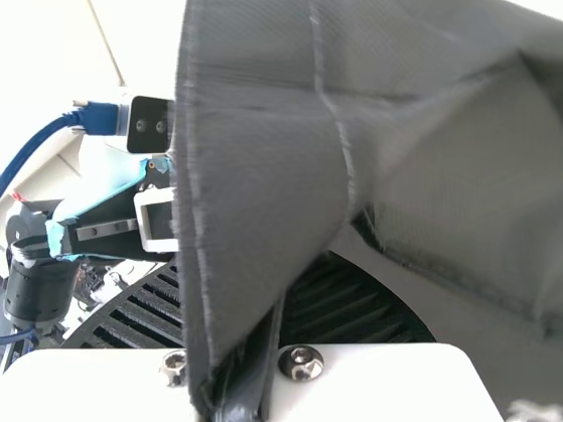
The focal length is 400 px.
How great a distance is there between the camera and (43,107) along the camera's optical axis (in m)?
3.719

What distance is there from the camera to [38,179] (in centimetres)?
526.3

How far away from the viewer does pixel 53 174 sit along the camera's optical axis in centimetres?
533.2

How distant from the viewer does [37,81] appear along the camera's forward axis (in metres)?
3.598

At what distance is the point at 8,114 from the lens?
3.516 meters

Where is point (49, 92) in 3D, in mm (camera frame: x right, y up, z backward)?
(-2152, 1105, -3713)

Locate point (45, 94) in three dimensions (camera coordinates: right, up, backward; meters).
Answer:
(-2.175, 1.079, -3.688)

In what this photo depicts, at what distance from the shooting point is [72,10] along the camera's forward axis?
3.637 m

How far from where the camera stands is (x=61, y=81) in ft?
12.344

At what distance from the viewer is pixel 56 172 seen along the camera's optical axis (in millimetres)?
5341

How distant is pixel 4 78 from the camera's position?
3387mm
